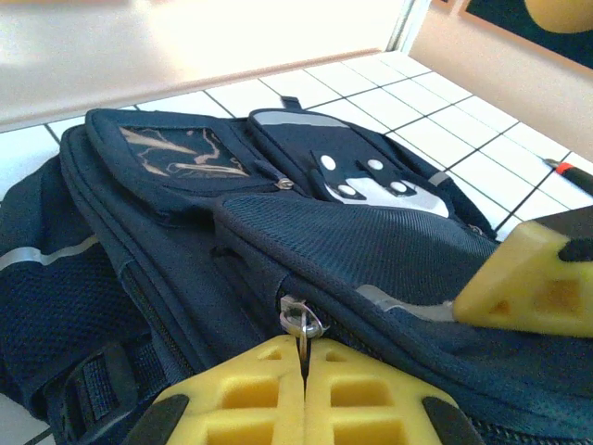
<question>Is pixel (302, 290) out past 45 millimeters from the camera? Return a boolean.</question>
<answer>true</answer>
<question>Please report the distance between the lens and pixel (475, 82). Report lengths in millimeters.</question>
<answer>759 millimeters, roughly.</answer>
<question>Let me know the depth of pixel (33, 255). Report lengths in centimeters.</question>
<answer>It's about 20.9 centimeters away.</answer>
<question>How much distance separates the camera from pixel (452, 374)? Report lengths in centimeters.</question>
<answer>I'd say 7.2 centimeters.</answer>
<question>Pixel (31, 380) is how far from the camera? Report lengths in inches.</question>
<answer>Roughly 6.7 inches from the viewpoint.</answer>
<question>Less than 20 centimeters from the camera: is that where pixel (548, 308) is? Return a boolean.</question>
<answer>true</answer>
